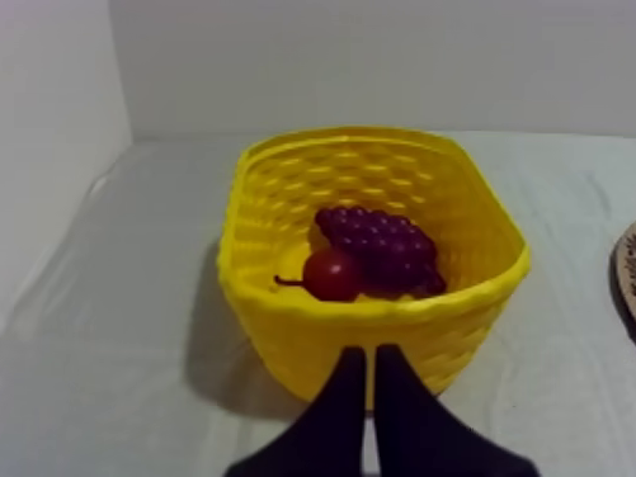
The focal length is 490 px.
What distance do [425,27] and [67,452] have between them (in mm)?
652

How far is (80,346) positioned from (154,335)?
2.91 inches

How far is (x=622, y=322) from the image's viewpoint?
0.358 m

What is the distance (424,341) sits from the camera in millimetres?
264

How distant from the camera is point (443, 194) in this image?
16.42 inches

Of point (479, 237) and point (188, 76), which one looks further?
point (188, 76)

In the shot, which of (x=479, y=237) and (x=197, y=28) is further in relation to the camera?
(x=197, y=28)

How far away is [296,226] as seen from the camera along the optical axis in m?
0.456

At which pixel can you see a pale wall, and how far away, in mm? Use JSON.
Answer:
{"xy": [439, 65], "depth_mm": 661}

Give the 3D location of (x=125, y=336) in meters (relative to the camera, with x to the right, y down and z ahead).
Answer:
(-0.171, 0.086, 0.405)

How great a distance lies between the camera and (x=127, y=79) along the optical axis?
2.346ft

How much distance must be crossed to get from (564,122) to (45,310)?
2.441 ft

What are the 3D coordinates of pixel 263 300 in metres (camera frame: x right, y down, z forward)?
(-0.029, 0.032, 0.256)

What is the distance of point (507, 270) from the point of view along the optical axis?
29.5 centimetres

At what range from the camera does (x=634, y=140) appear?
2.146 feet

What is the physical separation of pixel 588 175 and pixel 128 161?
0.657 m

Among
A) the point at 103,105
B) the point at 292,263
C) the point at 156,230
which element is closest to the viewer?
the point at 292,263

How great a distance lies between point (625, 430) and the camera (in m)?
0.275
